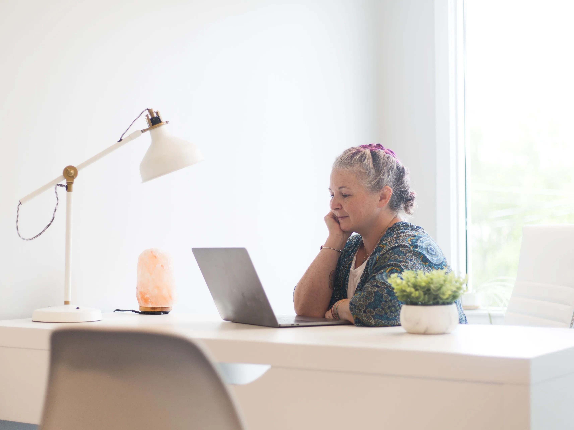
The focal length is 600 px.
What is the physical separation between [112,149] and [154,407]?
3.42ft

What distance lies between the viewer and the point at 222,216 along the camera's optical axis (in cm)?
228

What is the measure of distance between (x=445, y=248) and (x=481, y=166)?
18.7 inches

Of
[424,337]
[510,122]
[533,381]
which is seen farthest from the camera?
[510,122]

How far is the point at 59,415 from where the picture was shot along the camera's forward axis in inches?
29.8

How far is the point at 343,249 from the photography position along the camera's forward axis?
1.91m

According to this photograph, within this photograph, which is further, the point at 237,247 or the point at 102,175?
the point at 102,175

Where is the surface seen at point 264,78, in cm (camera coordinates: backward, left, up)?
(-255, 9, 58)

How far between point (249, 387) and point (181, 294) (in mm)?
1014

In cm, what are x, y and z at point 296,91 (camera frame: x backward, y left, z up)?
(-274, -4, 56)

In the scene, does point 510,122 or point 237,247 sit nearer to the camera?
point 237,247

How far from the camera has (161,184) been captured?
6.76 ft

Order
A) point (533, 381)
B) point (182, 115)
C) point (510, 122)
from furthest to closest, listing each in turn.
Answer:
point (510, 122) > point (182, 115) > point (533, 381)

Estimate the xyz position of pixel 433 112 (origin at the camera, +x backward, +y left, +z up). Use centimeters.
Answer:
(-321, -78, 54)

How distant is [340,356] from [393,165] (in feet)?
2.94

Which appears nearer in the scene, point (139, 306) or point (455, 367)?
point (455, 367)

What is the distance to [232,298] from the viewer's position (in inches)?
58.1

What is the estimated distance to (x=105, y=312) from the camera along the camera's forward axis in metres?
1.85

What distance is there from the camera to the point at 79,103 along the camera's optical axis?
5.93 ft

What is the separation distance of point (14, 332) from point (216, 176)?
1.05 metres

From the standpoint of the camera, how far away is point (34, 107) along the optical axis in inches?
66.4

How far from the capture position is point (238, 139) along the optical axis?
7.86ft

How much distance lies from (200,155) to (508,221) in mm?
2005
